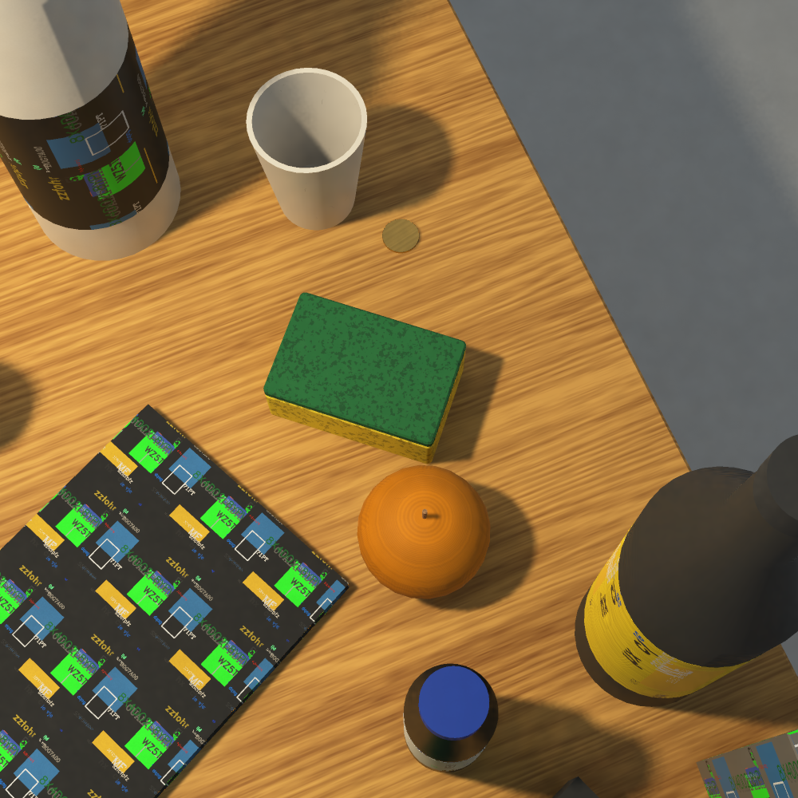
- lens-to-bottle at (697, 583) distance (millimetres): 478
- the spot at (252, 0) z distance from camera (millimetres): 822
- viewer distance to the cup at (307, 137) (millimetres): 755
- Euclidean the cup at (307, 137)–the coin at (400, 235) (millimetres): 79
- camera range to the coin at (400, 235) (millimetres): 763
- the spot at (322, 668) depth (from camera) (millimetres): 681
